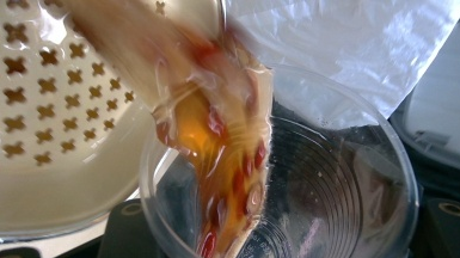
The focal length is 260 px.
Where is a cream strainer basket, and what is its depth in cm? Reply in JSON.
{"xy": [75, 122], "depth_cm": 12.1}
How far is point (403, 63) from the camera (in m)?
0.153
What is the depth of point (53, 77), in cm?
10.3
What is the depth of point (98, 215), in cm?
12.0
